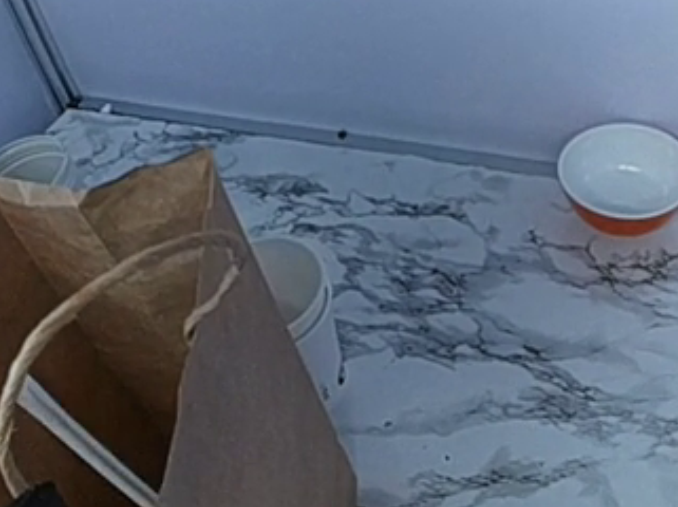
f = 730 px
Of pixel (237, 60) and pixel (425, 309), the one farther from the camera is pixel (237, 60).
Given pixel (138, 330) and pixel (250, 176), the farther one from the lens is pixel (250, 176).
Of pixel (303, 28) and pixel (330, 343), the one with the larger depth is pixel (303, 28).
Looking through the camera, pixel (267, 267) is about 50.6 cm away.
The distance of pixel (267, 267) from pixel (330, 343) is about 6.8 cm.
The actual distance between pixel (250, 176) and pixel (138, 330) is close to 41.6 cm.
Pixel (237, 60) and pixel (425, 309) sit about 37.0 cm from each other.
